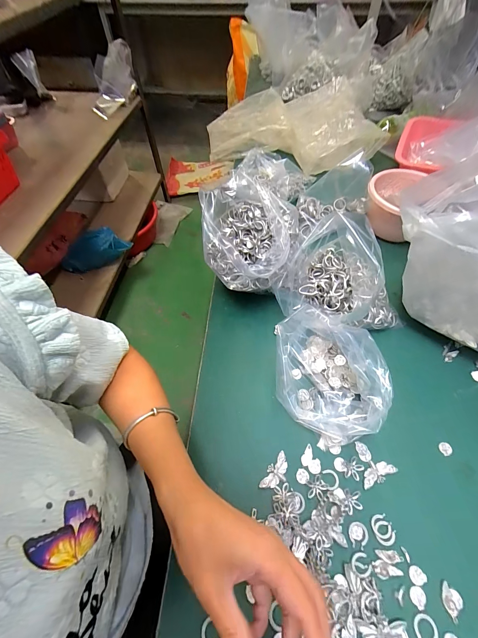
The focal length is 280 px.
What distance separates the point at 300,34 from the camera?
88.4 centimetres

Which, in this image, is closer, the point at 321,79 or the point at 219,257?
the point at 219,257

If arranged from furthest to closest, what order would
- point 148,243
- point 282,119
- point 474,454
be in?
point 148,243
point 282,119
point 474,454

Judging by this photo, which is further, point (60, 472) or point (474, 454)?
point (474, 454)

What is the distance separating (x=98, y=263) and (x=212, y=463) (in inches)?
41.90

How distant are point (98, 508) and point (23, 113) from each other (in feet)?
5.349

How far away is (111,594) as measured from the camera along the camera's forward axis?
10.03 inches

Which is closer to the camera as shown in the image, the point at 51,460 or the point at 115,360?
the point at 51,460

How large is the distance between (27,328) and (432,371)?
0.501m

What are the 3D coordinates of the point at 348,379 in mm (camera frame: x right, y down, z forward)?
(148, 81, 377)

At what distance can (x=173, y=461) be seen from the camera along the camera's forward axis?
0.244m

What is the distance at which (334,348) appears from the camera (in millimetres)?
417

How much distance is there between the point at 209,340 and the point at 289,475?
217 mm

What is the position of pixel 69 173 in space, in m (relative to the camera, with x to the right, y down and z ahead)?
(-0.559, -0.480, 0.918)

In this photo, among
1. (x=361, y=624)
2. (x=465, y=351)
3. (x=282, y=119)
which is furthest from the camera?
(x=282, y=119)

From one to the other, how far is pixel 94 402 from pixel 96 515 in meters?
0.140

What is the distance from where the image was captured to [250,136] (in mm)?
708

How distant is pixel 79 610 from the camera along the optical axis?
191 mm

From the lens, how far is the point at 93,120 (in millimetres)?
1153

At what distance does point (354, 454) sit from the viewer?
0.349 metres

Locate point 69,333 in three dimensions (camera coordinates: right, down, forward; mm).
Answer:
(-141, 12, 232)

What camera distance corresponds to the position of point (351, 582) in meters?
0.277

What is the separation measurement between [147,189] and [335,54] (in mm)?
1044
